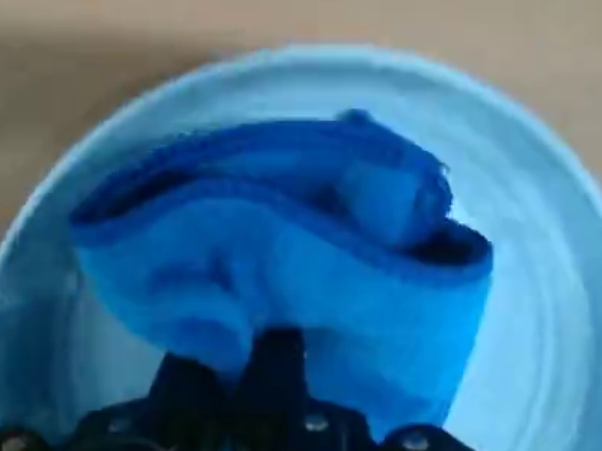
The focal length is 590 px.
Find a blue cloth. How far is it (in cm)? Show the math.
Location: (311, 225)
Edges: (237, 375), (332, 120)
Size in pixels = √((332 − 237)² + (375 − 120)²) = 272 px
Real size ≈ 6.9 cm
Depth = focal length × real size / size in pixels = 590 × 6.9 / 272 = 15.0 cm
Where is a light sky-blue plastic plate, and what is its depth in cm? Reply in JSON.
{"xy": [552, 388], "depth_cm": 19.0}
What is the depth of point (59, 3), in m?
0.169
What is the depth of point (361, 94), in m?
0.167
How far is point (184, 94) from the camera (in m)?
0.156
